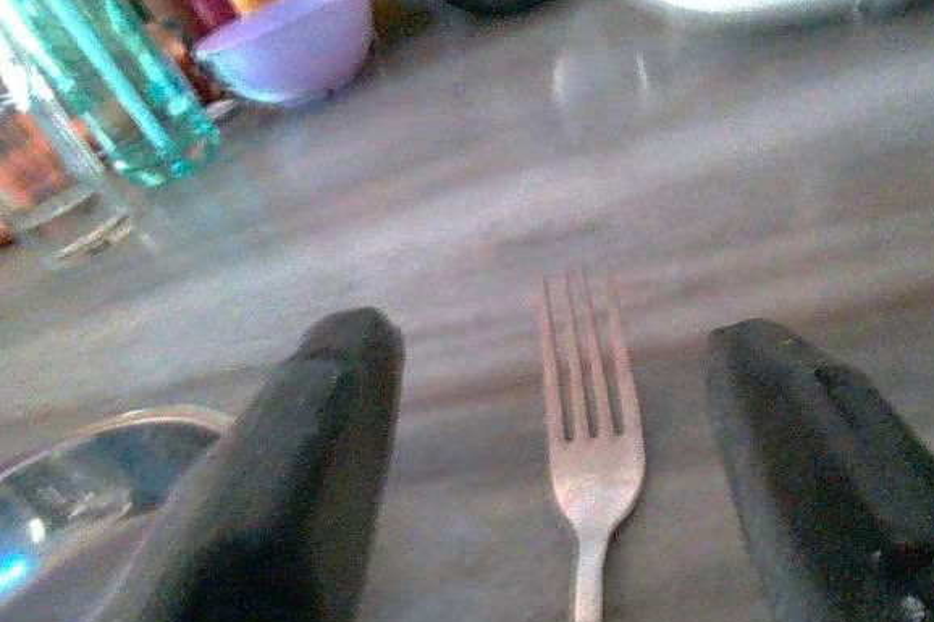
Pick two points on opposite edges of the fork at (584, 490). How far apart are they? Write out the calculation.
Actual size ≈ 2.0 cm
Edges: (553, 493), (640, 486)
Apparent size = √((640 - 553)² + (493 - 486)²) = 87 px
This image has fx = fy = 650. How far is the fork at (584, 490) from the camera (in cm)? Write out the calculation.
Distance from the camera = focal length · actual size / apparent size = 650 · 2.0 / 87 = 14.9 cm
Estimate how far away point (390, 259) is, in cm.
26.4
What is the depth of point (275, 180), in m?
0.396
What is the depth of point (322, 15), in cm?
43.9
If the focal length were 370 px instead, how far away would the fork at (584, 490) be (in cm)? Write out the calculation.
Distance from the camera = focal length · actual size / apparent size = 370 · 2.0 / 87 = 8.5 cm
